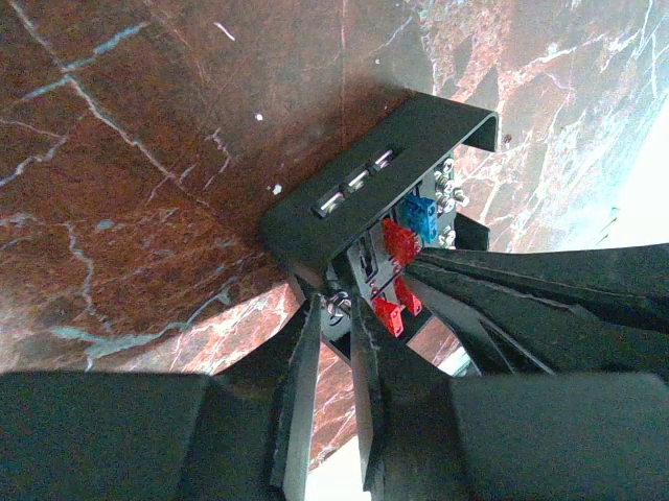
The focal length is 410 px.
From the camera, how far is the point at (x=648, y=203), in cm? Digits only. 58.9
distance from the point at (x=594, y=91) to the point at (x=151, y=318), in cm? Digits only. 32.9
Taking 19 cm as the threshold, is the point at (x=37, y=363) beyond it from the camera? Write 1 for yes and 0 for no. 0
Which one is farther, camera-wise: the point at (x=232, y=279) or the point at (x=451, y=227)? point at (x=451, y=227)
